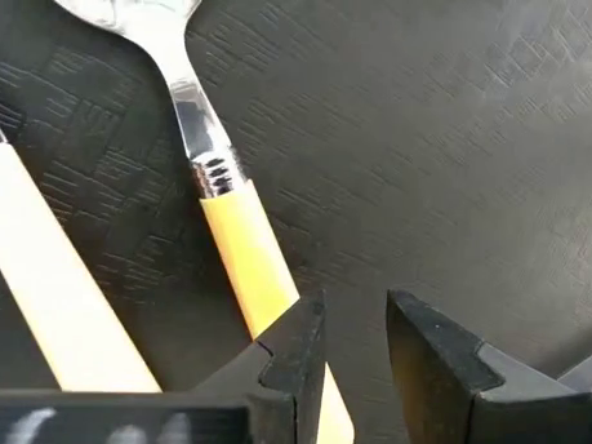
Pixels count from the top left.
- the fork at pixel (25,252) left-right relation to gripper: left
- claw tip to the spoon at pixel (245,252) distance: 3 cm
